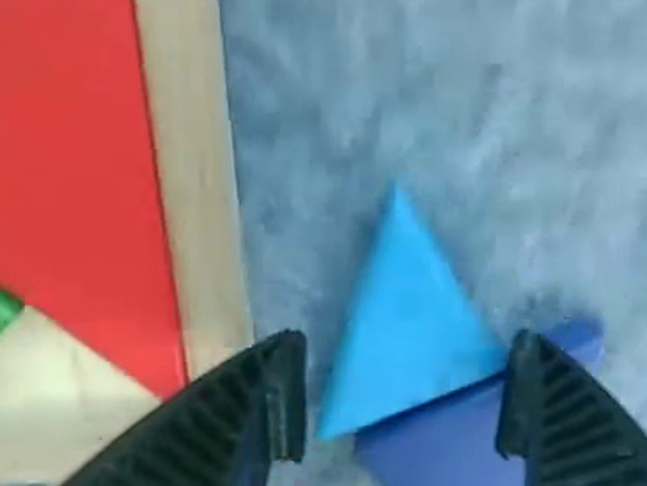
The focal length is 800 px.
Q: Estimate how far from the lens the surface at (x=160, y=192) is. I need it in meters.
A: 0.123 meters.
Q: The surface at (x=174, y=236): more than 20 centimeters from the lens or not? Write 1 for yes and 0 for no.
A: 0
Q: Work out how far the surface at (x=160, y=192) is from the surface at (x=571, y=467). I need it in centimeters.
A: 7.0 centimeters.
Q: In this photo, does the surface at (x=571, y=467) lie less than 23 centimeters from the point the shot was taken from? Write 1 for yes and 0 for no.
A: 1
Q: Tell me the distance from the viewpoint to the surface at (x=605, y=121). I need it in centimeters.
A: 12.1 centimeters.
